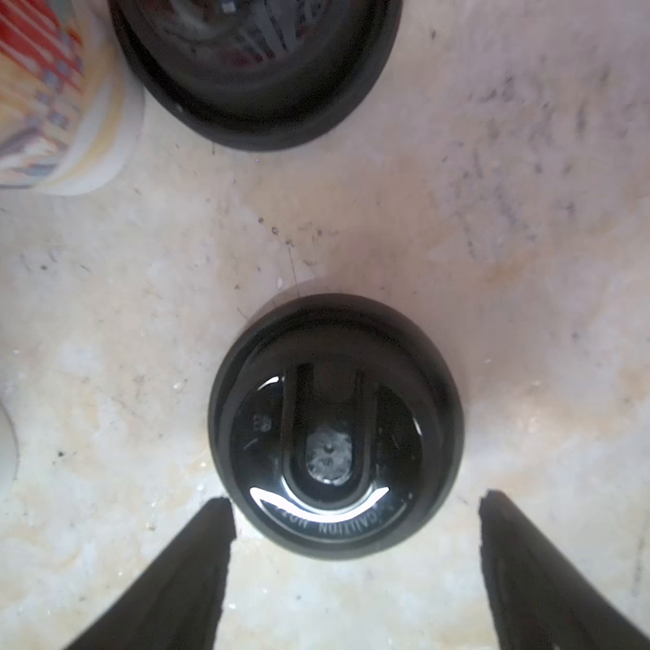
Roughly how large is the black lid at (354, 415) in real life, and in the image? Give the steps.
Physical size ≈ 8.0 cm
Edges: (229, 491), (443, 361)
Size in pixels = √((443 − 229)² + (491 − 361)²) = 250 px
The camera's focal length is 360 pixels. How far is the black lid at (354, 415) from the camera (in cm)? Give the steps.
Distance = focal length × physical size / size in pixels = 360 × 8.0 / 250 = 11.5 cm
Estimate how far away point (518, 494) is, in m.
0.135
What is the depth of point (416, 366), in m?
0.117
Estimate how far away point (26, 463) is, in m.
0.147
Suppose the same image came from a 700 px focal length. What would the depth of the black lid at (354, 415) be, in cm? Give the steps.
Distance = focal length × physical size / size in pixels = 700 × 8.0 / 250 = 22.4 cm
